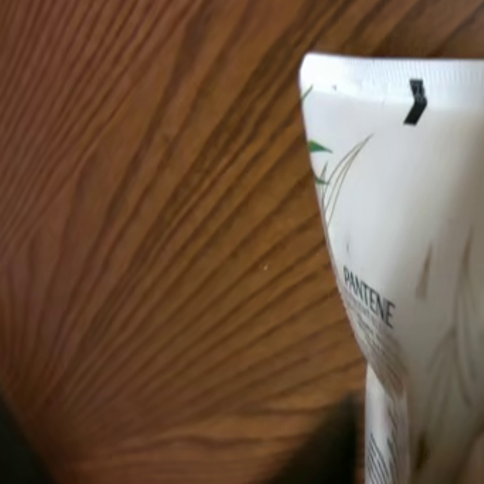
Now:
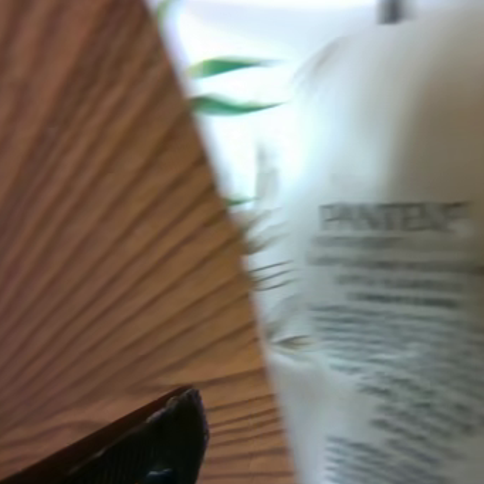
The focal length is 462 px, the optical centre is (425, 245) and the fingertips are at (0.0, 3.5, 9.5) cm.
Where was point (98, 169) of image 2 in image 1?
[232, 211]
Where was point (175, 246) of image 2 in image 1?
[296, 283]
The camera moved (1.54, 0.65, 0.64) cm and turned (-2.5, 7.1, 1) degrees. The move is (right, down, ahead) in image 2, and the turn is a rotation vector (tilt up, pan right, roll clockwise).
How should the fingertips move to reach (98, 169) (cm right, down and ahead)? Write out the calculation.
In image 1: (232, 211)
Lens distortion: small
Corrected for the turn = (232, 211) rotated by (2.5, -7.1, -1) degrees = (159, 192)
Parallax in x = 159 - 98 = 61 px
Pixels from centre = 159 - 425 = -266 px
Depth = (focal length · move right - pixels from centre · move ahead) / parallax = (462 · 1.54 - (-266) · 0.64) / 61 = (711.48 - (-170.24)) / 61 = 881.72 / 61 = 14.5 cm
Right of the camera = (x - centre x) · depth / focal length = (98 - 425) · 14.5 / 462 = -10.3 cm
Down from the camera = (y - centre y) · depth / focal length = (169 - 245) · 14.5 / 462 = -2.4 cm
Offset = (right, down, depth) - fingertips = (-10.3, -2.4, 14.5) - (0.0, 3.5, 9.5) = (-10.3, -5.9, 5.0) cm
Would the fingertips close on that exact spot? no
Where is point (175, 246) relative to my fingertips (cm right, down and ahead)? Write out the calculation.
In image 1: (296, 283)
Lens distortion: small
Corrected for the turn = (296, 283) rotated by (2.5, -7.1, -1) degrees = (233, 267)
Parallax in x = 233 - 175 = 58 px
Pixels from centre = 233 - 425 = -192 px
Depth = (focal length · move right - pixels from centre · move ahead) / parallax = (462 · 1.54 - (-192) · 0.64) / 58 = (711.48 - (-122.88)) / 58 = 834.36 / 58 = 14.4 cm
Right of the camera = (x - centre x) · depth / focal length = (175 - 425) · 14.4 / 462 = -7.8 cm
Down from the camera = (y - centre y) · depth / focal length = (246 - 245) · 14.4 / 462 = 0.0 cm
Offset = (right, down, depth) - fingertips = (-7.8, 0.0, 14.4) - (0.0, 3.5, 9.5) = (-7.8, -3.5, 4.9) cm
Would the fingertips close on that exact spot? no
